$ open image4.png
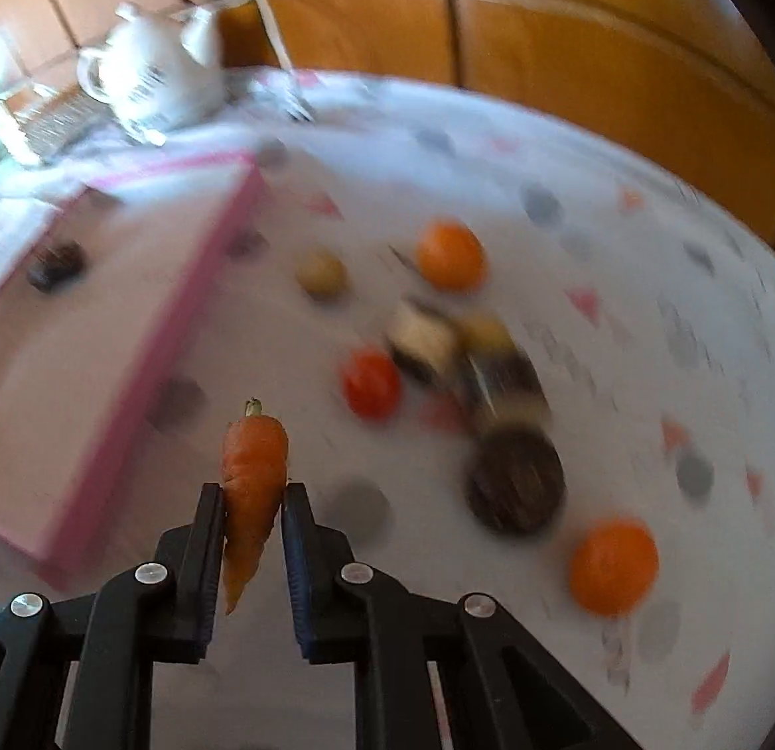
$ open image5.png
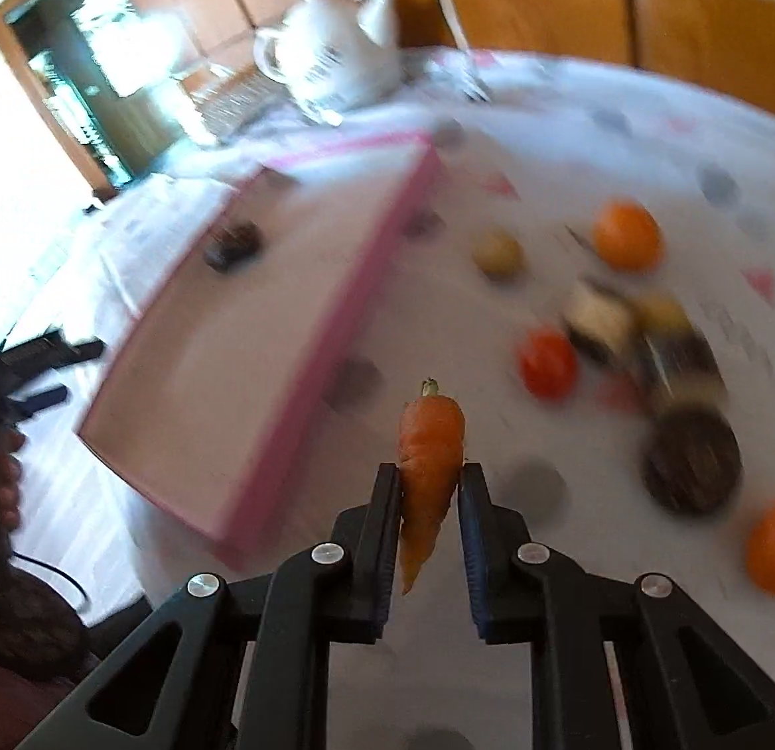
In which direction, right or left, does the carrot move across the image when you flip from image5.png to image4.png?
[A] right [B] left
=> B
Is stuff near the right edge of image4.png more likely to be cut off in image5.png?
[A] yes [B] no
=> A
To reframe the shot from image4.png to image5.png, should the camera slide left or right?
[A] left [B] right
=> A
